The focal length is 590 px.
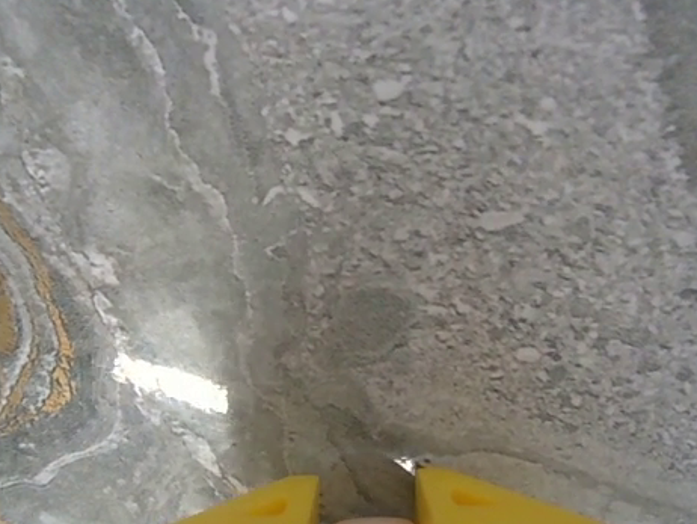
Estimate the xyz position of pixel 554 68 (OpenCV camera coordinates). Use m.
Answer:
(0.026, -0.024, 0.074)

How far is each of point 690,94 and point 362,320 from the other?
5.2cm

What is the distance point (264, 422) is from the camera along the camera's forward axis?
9.2cm

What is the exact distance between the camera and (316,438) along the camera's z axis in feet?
0.301

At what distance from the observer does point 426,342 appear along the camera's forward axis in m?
0.086

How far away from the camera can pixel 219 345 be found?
3.49 inches

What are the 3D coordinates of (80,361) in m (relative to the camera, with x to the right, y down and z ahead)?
(-0.041, 0.015, 0.092)

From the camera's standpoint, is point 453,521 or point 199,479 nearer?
point 453,521

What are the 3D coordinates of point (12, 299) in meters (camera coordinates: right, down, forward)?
(-0.051, 0.006, 0.090)

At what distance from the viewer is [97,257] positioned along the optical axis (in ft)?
0.284

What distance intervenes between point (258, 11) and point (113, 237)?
0.037m

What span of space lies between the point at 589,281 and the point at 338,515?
0.178 feet

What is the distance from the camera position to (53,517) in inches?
3.95

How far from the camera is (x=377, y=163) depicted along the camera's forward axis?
0.080 meters

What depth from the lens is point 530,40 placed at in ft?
0.242

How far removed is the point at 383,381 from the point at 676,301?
43 millimetres

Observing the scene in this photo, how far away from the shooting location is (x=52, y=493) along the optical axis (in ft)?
0.325

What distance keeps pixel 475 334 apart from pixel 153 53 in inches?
2.30
